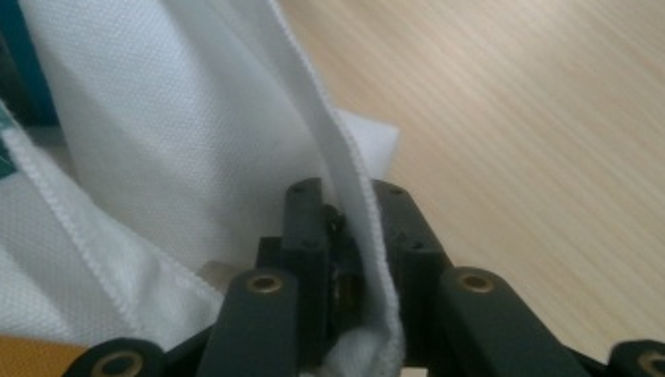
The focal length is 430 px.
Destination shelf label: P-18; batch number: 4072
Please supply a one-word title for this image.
Grasping

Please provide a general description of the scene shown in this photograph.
A black mechanical gripper holds the edge of a piece of white woven fabric between its jaws. The fabric extends across the left side of the view, with small areas of teal and orange visible near the left edge. A light surface with a wood-grain pattern lies in the background.

How distant is the point at (184, 147) from the spot at pixel (403, 89)?
It comes to 12.9 centimeters.

Is the point at (184, 147) farther from the camera than the spot at pixel (476, 184), or is it the other way around?
The spot at pixel (476, 184) is more distant.

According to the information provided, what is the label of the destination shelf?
The label is P-18.

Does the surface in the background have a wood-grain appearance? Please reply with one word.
Yes

